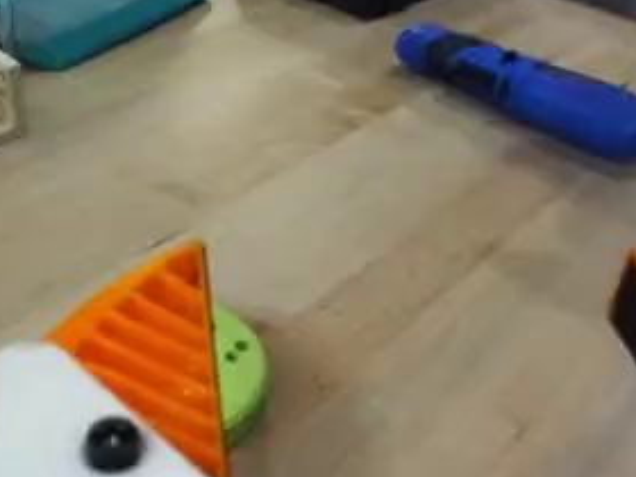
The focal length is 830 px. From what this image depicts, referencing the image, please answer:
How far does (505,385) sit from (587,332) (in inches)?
2.61

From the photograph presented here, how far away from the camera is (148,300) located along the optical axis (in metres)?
0.165

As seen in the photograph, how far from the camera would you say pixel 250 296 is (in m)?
0.433

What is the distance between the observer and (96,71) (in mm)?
613

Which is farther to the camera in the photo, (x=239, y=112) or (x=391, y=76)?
(x=391, y=76)

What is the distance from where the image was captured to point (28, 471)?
12.1 centimetres

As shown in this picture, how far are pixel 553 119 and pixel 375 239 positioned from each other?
184 mm

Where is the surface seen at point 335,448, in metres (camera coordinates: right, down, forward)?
(0.007, 0.091, 0.360)

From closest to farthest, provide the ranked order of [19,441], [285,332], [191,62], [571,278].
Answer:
[19,441] < [285,332] < [571,278] < [191,62]

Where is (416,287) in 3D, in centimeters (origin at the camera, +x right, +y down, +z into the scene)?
(5.3, 2.7, 45.6)

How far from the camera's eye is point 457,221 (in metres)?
0.511

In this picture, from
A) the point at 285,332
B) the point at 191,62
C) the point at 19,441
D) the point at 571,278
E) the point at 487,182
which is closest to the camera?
the point at 19,441

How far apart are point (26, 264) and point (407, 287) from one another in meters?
0.206

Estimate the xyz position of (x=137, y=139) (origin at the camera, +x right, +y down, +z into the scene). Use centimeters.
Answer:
(-12.0, -6.6, 54.0)

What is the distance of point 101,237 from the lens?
0.454 m

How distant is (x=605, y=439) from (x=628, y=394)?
0.035 meters

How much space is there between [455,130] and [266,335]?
0.258 meters

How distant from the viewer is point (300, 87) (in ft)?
2.056

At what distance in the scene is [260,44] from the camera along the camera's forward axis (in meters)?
0.681

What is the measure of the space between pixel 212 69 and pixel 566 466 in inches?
15.64

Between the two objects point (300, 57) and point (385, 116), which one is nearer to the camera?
point (385, 116)

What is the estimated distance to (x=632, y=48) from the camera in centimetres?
75.5
